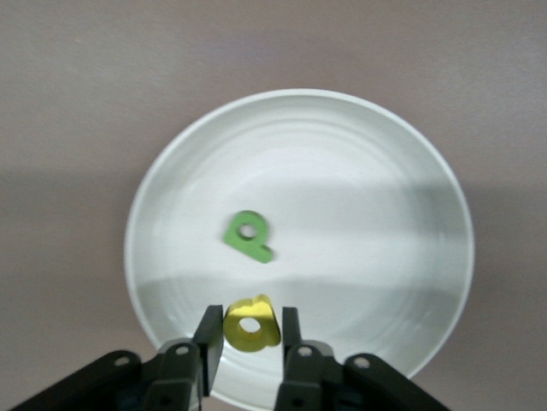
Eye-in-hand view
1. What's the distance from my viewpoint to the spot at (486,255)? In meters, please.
0.212
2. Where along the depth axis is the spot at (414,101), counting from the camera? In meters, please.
0.194
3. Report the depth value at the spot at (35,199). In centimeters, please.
20.8
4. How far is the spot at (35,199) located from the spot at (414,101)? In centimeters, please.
24.2
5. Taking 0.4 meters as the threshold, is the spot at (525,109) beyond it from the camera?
No
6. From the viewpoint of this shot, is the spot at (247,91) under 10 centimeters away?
No
